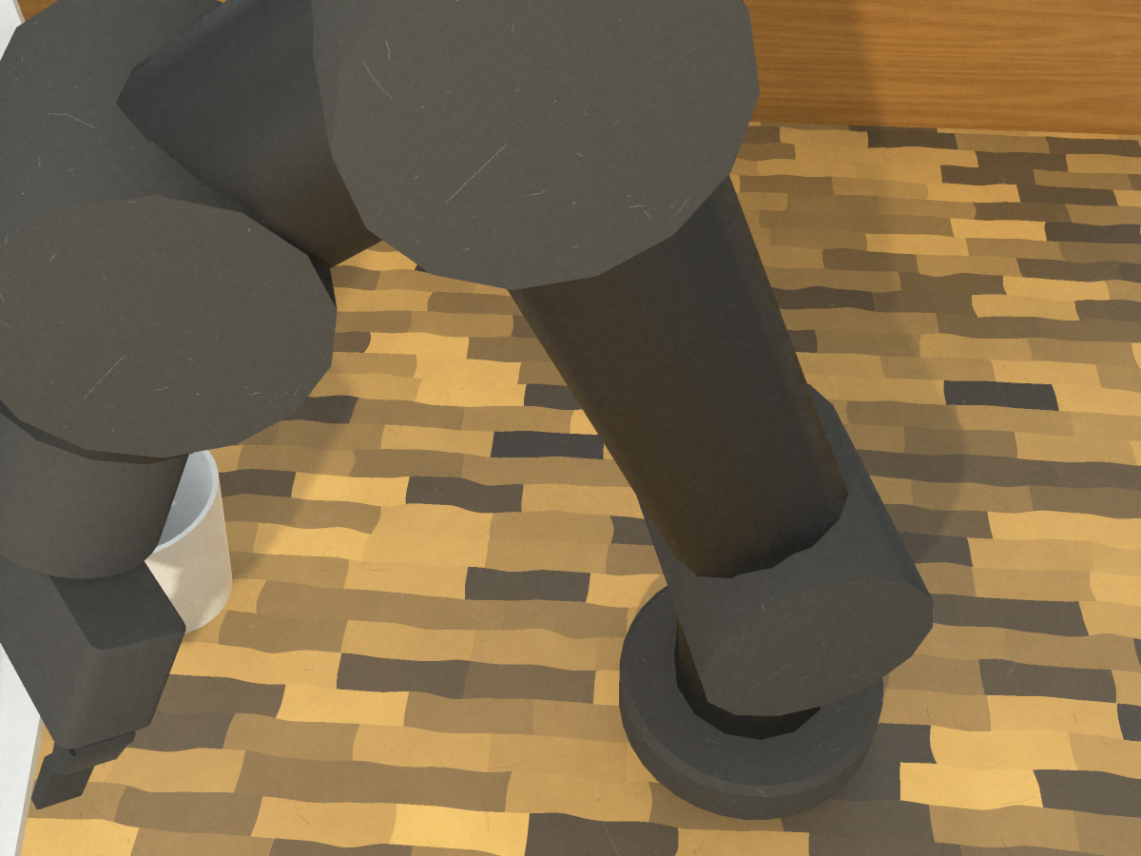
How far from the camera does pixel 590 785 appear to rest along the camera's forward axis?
0.644 m

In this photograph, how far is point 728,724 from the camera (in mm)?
616

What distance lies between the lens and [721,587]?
0.512 meters

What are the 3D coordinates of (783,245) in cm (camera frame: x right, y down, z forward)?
(15.7, -13.5, 91.9)

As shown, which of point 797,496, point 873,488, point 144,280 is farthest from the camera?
point 873,488

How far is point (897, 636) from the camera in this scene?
53.6cm

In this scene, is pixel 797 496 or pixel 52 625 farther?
pixel 797 496

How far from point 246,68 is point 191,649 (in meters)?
0.453

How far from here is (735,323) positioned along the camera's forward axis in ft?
1.314

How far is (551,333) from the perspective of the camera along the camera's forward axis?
1.298ft

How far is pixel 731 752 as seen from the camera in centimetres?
61.7

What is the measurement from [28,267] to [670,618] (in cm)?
41.4

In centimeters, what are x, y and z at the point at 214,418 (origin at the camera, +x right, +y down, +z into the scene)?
(-11.3, -0.3, 39.6)

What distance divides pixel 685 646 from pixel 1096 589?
10.72 inches

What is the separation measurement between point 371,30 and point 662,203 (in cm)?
9.1

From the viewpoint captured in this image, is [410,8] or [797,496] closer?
[410,8]

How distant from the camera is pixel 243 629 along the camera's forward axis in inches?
27.94

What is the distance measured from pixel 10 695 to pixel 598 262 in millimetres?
500

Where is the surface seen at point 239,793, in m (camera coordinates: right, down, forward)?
(-0.172, 0.190, 0.644)

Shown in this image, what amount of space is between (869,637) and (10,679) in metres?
0.463

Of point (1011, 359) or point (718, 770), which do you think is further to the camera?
point (1011, 359)

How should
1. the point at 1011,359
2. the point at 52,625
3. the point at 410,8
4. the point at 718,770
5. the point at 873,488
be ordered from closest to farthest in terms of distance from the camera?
1. the point at 410,8
2. the point at 52,625
3. the point at 873,488
4. the point at 718,770
5. the point at 1011,359

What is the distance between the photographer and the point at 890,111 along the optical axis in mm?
1002
